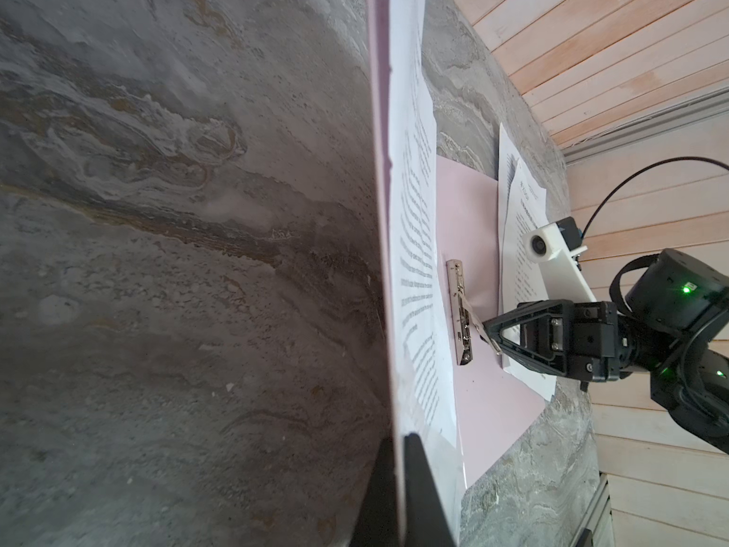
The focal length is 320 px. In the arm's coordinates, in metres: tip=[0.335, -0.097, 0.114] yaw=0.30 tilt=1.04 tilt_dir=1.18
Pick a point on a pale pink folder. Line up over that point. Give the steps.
Pale pink folder: pixel (498, 406)
Spot straight below the gripper: (245, 417)
Error right in the picture: about 0.288 m
Error up in the picture: about -0.021 m (measured in the arm's xy plane; from this camera angle, the point appears above the landing spot)
Picture right, in the arm's axes = (cos(yaw), sin(yaw)) = (cos(0.30), sin(0.30)) = (0.955, 0.296)
Picture up, in the arm's axes = (-sin(yaw), cos(yaw)) = (-0.296, 0.955)
Move = error right * picture right + error up * picture up = 0.288 * (0.955, 0.296) + (-0.021) * (-0.296, 0.955) = (0.281, 0.065) m
Goal = tip + move = (0.335, -0.097) + (0.281, 0.065) = (0.616, -0.032) m
Length of the move = sqrt(0.281^2 + 0.065^2) = 0.288 m
Lined up already (within 0.02 m)? 0.288 >= 0.02, so no
